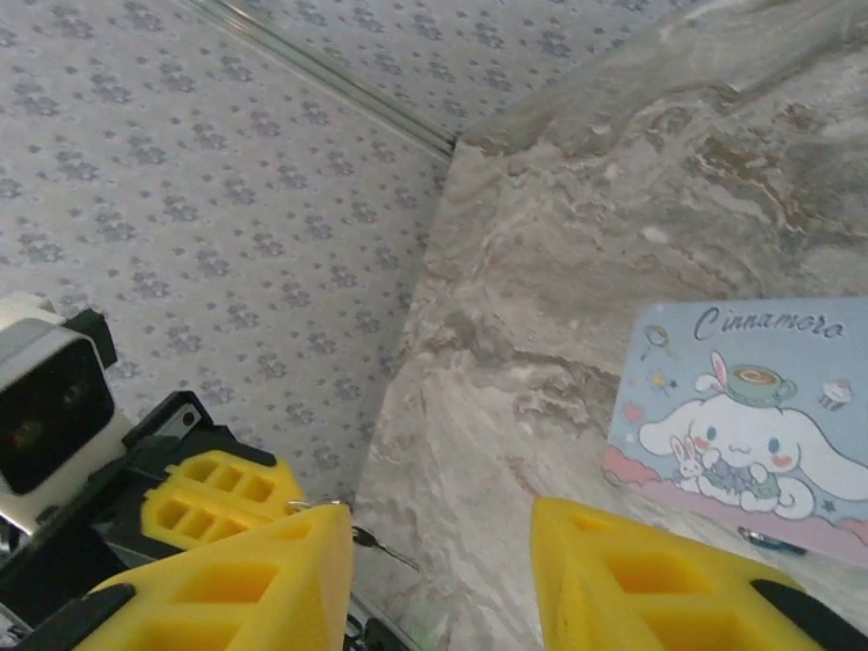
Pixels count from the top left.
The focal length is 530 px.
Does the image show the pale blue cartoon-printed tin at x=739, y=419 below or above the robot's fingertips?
above
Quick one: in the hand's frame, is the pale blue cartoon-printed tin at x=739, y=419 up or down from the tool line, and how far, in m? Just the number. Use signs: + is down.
0.103
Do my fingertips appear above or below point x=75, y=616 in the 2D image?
above
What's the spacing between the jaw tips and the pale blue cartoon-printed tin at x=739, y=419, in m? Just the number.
0.267
